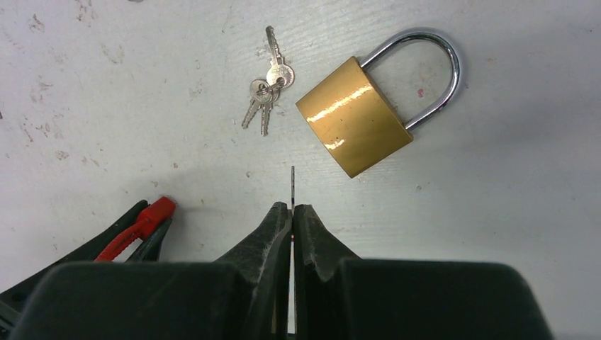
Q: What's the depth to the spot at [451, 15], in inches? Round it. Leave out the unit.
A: 7
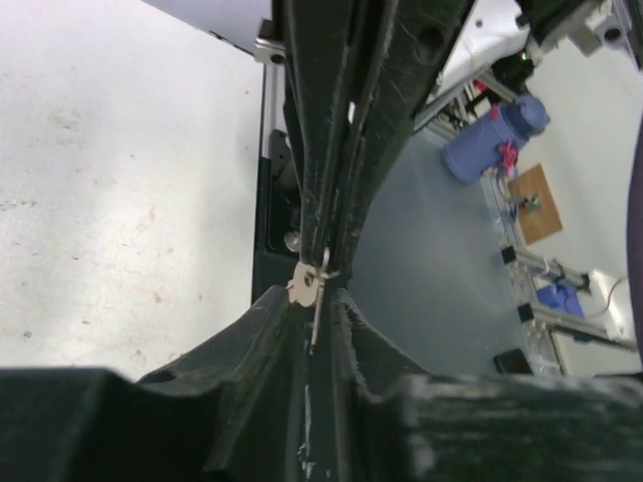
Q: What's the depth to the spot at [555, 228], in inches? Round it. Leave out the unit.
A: 94
